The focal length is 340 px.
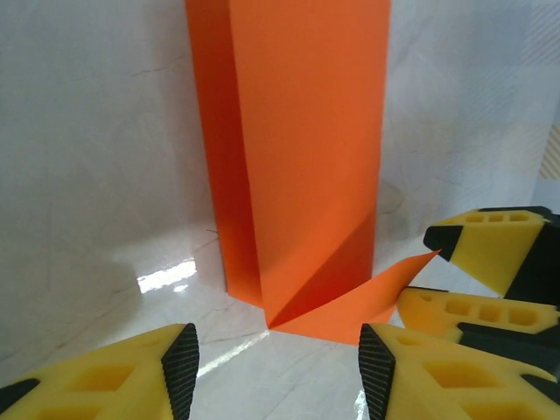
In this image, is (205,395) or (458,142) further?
(458,142)

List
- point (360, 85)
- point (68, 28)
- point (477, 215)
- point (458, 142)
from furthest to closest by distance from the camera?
point (458, 142) > point (477, 215) > point (360, 85) > point (68, 28)

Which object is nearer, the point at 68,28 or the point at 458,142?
the point at 68,28

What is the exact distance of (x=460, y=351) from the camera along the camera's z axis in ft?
0.23

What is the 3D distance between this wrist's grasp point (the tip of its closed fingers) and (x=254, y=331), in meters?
0.05

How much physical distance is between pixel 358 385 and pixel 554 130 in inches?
22.06

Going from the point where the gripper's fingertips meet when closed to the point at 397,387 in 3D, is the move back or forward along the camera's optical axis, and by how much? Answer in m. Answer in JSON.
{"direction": "back", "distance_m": 0.026}

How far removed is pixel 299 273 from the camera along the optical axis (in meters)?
0.14

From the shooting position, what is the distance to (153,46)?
83 millimetres

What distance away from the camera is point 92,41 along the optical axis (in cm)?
7.4

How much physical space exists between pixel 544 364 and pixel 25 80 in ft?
0.58

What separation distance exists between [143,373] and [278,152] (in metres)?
0.07

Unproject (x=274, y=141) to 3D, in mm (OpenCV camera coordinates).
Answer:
(0, -23, 111)

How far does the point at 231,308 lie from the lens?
125mm

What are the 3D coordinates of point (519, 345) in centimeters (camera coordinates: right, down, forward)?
(9.1, 5.0, 12.7)

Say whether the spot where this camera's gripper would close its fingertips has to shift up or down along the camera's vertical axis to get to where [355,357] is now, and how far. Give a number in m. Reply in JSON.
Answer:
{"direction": "down", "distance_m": 0.055}

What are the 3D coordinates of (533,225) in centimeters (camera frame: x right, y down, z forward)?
(14.6, 0.8, 19.2)

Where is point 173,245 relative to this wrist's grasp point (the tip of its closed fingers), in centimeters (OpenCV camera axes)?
(-3.1, -2.5, 0.9)

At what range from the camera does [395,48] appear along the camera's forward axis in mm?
159

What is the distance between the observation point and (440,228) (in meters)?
0.22

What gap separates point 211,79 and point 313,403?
175mm

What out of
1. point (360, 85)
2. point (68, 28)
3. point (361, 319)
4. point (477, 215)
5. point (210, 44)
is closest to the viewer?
point (68, 28)

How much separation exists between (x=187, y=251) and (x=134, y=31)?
0.06m

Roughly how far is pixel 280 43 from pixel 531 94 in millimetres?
381

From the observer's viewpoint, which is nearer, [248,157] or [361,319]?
[248,157]

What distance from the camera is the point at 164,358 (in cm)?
7.1

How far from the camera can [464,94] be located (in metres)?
0.23
